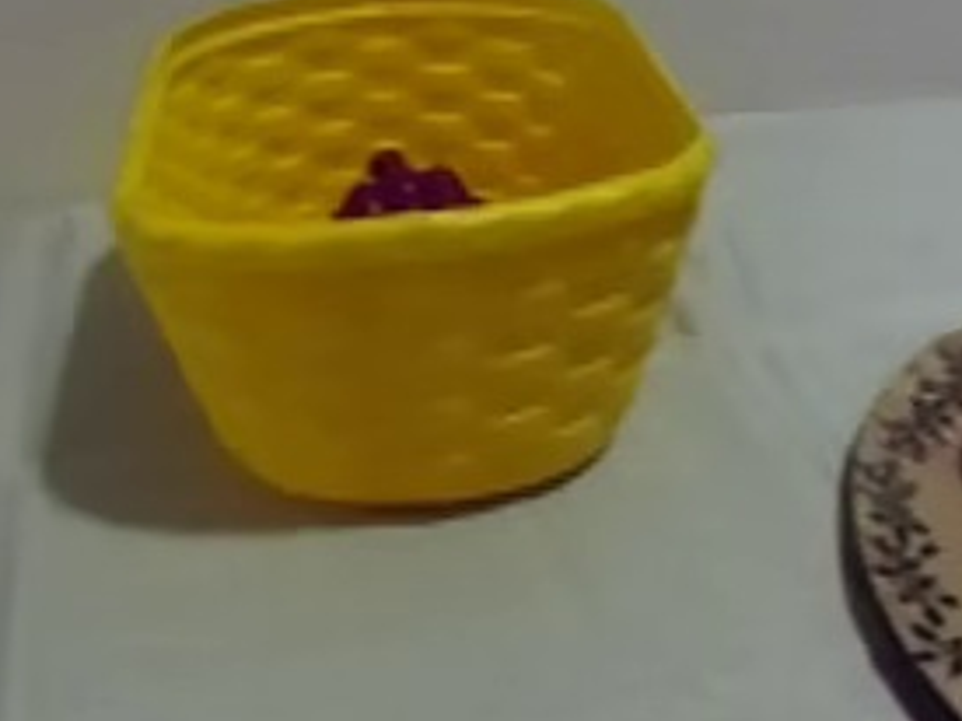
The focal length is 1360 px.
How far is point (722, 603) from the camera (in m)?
0.407
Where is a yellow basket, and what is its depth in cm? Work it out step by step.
Pixel: (407, 344)
Endpoints: (124, 243), (680, 243)
Span in pixels = 680 − 124 = 556 px
Real span ≈ 16.9 cm
Depth = focal length × real span / span in pixels = 1360 × 16.9 / 556 = 41.3 cm
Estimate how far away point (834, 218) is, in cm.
59.0
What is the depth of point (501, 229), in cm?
37.0
